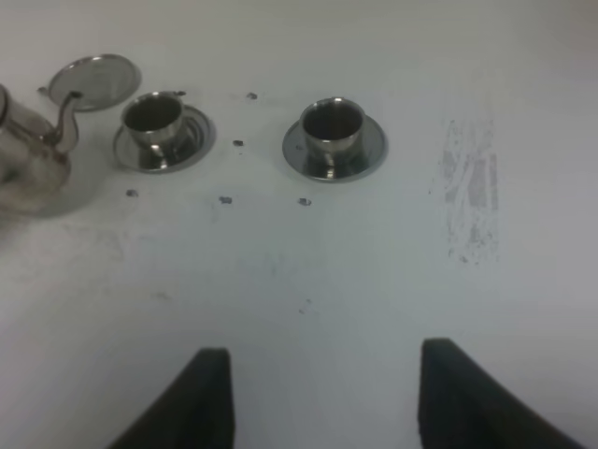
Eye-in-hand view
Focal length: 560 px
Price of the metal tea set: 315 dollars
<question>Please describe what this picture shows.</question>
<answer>Two metal cups on saucers, a further round metal plate and part of a metal pot stand on a pale, marked surface, with two dark gripper fingers at the bottom edge.</answer>
<question>The teapot at (x=28, y=151) or the point at (x=500, y=64), farther from camera? Tell me briefly.</question>
<answer>the point at (x=500, y=64)</answer>
<question>What's the distance from my viewpoint to the point at (x=190, y=250)? Answer in a sentence.</question>
<answer>The depth is 46.5 cm.</answer>
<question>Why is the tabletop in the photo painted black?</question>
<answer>It is not black; it is whitish.</answer>
<question>Need depth of the point at (x=81, y=229) from the camera. Tell me briefly.</question>
<answer>Estimated at 49.0 cm.</answer>
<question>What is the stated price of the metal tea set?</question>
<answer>315 dollars</answer>
<question>Seen from the camera, which is farther off, the point at (x=310, y=316) or the point at (x=277, y=41)? Answer in a sentence.</question>
<answer>The point at (x=277, y=41) is more distant.</answer>
